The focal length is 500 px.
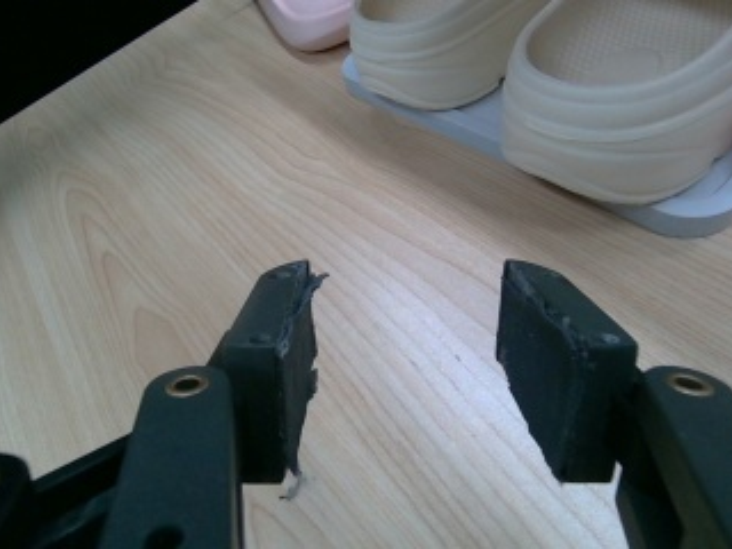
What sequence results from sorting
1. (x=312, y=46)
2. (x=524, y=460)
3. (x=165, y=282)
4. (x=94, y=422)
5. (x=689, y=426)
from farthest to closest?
(x=312, y=46) > (x=165, y=282) > (x=94, y=422) > (x=524, y=460) > (x=689, y=426)

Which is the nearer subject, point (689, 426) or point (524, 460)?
point (689, 426)

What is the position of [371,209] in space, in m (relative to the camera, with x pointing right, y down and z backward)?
(0.003, -0.034, -0.258)

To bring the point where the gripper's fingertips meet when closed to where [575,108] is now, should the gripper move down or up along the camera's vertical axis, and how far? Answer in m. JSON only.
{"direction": "up", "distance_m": 0.065}

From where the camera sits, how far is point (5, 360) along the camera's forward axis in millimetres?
266

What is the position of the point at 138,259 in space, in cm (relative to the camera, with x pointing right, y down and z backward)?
(-13.0, -0.9, -28.4)

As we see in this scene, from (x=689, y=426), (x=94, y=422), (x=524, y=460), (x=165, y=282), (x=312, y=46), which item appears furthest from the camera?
(x=312, y=46)

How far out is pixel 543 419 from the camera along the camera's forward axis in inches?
3.30

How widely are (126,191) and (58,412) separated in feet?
0.502

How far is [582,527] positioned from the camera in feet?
0.500

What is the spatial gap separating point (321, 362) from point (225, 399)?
14.7 cm

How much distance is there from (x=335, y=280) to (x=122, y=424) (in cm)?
11.5

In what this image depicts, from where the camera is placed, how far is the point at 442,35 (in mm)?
235

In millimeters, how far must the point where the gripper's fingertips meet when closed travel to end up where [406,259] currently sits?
121

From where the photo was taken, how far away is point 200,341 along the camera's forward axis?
0.776 feet

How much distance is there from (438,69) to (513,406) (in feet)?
0.541

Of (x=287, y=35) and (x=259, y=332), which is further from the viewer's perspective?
(x=287, y=35)

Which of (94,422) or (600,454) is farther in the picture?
(94,422)

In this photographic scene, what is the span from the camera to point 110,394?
0.764ft

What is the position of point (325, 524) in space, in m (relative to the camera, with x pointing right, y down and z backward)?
(-0.014, 0.088, -0.173)

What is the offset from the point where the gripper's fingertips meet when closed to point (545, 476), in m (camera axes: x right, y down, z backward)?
(0.050, 0.060, -0.051)

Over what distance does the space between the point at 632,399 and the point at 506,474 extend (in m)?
0.108

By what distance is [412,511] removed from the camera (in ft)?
0.552

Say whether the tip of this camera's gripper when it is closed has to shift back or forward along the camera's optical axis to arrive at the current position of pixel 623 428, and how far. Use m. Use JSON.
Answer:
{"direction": "back", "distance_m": 0.041}

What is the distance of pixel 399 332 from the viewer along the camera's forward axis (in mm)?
210

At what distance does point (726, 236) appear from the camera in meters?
0.196

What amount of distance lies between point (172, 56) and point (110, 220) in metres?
0.196
